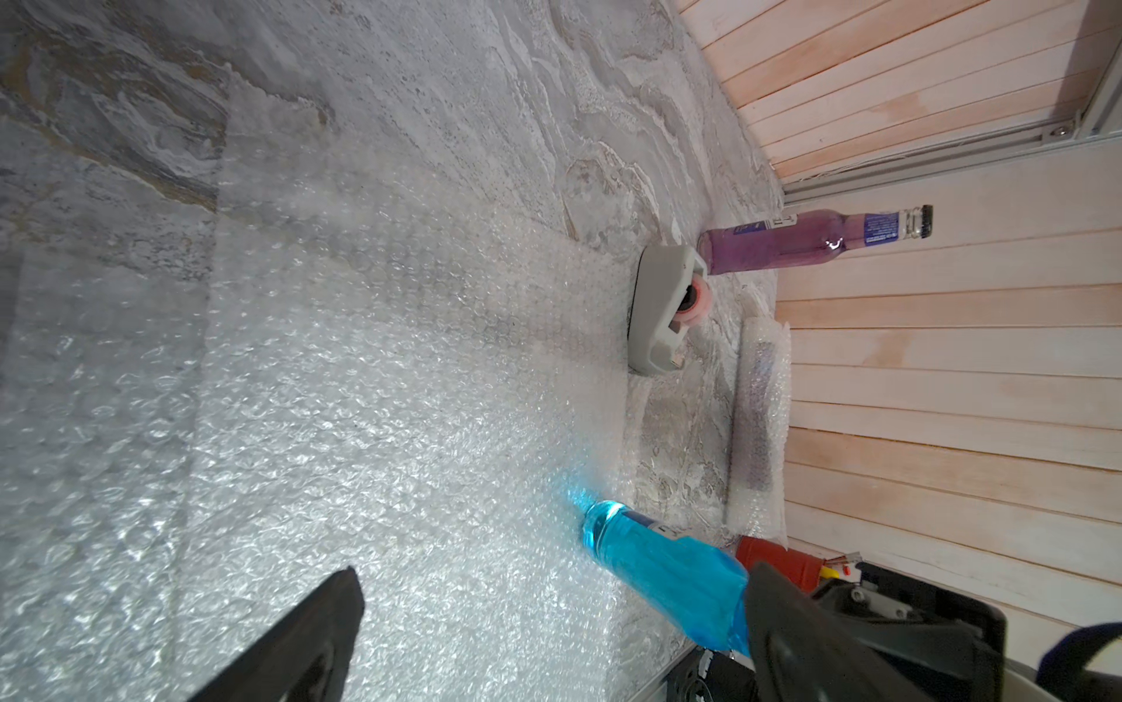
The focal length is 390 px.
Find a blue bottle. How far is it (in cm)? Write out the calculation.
Pixel: (679, 571)
Edge pixels: (651, 603), (702, 542)
Apparent size = sqrt((702 - 651)**2 + (603 - 542)**2) = 80 px
True size ~ 5.4 cm
Depth = focal length * true size / apparent size = 390 * 5.4 / 80 = 26.3 cm
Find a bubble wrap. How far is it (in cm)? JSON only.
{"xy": [761, 413], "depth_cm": 57.0}
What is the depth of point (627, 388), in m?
0.387
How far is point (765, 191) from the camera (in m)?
0.659
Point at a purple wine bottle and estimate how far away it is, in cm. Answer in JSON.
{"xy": [808, 237], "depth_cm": 40.1}
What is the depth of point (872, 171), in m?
0.682
